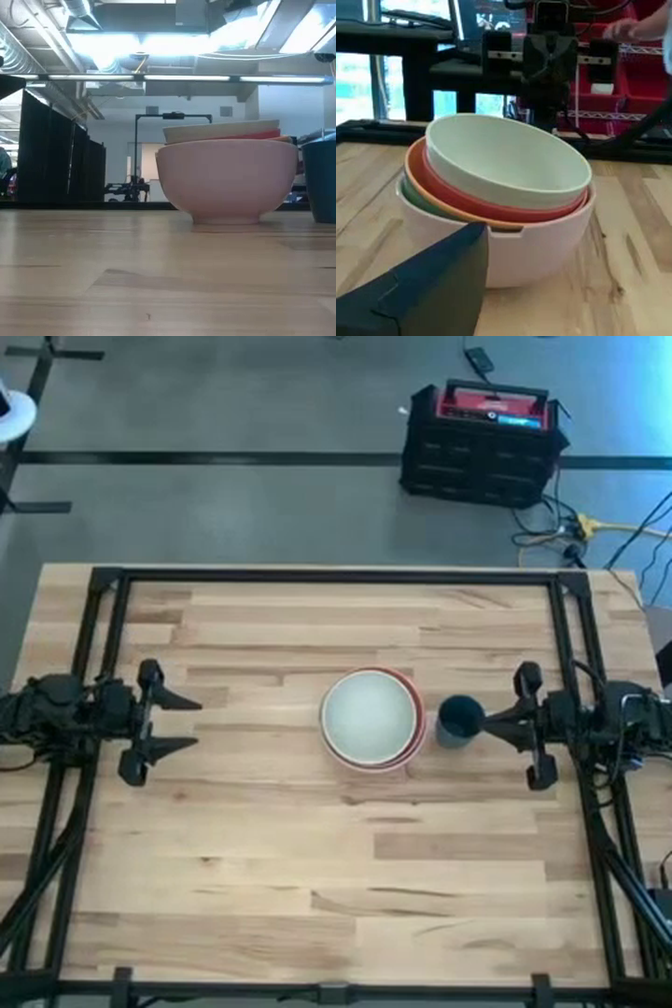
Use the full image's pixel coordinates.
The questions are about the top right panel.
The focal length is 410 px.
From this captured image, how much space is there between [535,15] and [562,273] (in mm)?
351

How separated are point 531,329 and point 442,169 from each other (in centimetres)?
15.1

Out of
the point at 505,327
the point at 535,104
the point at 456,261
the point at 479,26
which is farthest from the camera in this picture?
the point at 479,26

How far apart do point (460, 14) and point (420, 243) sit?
99.8 cm

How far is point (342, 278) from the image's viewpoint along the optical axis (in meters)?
0.40

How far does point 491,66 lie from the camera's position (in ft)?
1.91

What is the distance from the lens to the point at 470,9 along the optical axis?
4.033 ft

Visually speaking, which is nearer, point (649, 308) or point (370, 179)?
point (649, 308)

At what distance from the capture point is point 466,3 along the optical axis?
3.973ft

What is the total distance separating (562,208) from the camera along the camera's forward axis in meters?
0.33

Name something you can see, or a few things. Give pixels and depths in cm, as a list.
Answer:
- pale bowl [509, 160]: 41.7 cm

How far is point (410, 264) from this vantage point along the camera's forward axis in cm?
7.9

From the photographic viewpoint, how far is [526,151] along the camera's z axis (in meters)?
0.42

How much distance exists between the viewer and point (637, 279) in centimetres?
40.8

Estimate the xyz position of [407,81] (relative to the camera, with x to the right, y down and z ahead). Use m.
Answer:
(-0.253, -0.230, 1.128)

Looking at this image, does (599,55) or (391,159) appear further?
(391,159)

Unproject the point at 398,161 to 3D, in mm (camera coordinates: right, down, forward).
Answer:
(-176, -10, 715)

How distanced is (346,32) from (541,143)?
88.5cm
